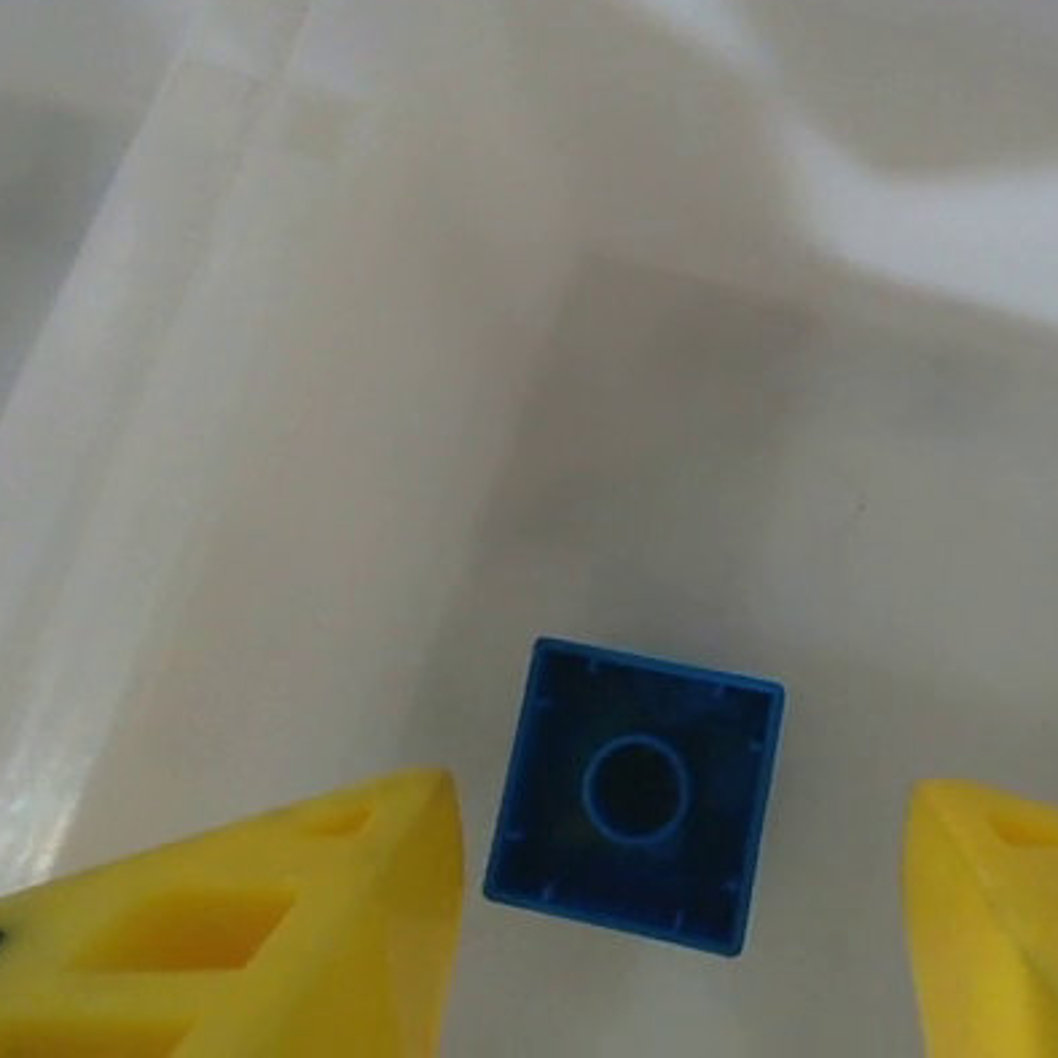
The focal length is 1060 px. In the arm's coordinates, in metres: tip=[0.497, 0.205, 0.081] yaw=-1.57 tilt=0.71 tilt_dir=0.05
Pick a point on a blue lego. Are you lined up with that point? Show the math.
Blue lego: at (632, 793)
Spot straight below the gripper: (697, 802)
Offset right in the image ≈ -0.008 m
Offset up in the image ≈ 0.001 m
Image right, in the arm's axes = (cos(yaw), sin(yaw)) = (cos(-1.57), sin(-1.57)) = (0.001, -1.000)
Image up, in the arm's axes = (-sin(yaw), cos(yaw)) = (1.000, 0.001)
Move = offset right · image right + offset up · image up = -0.008 · (0.001, -1.000) + 0.001 · (1.000, 0.001) = (0.001, 0.008) m
Goal = tip + move = (0.497, 0.205) + (0.001, 0.008) = (0.498, 0.213) m
Distance to move = √(0.001² + 0.008²) = 0.008 m
Lined up (within 0.02 m)? 0.008 < 0.02, so yes
